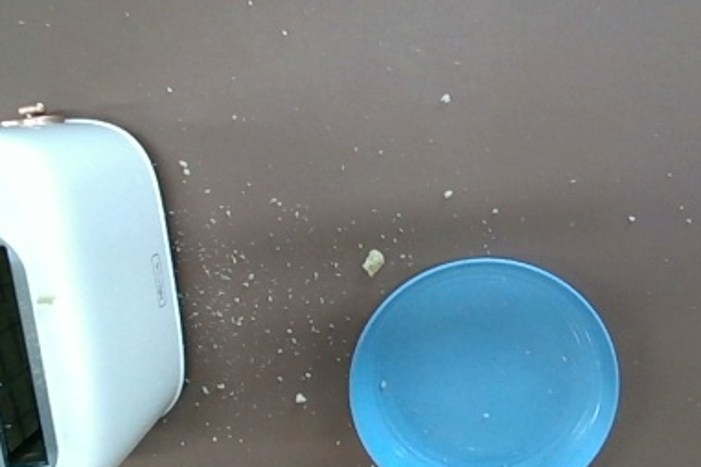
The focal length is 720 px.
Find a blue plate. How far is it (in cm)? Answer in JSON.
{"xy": [486, 368], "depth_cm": 54.1}
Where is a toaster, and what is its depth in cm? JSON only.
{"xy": [32, 212], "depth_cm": 37.1}
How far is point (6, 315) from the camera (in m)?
0.413
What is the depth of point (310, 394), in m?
0.554
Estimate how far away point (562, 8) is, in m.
0.504
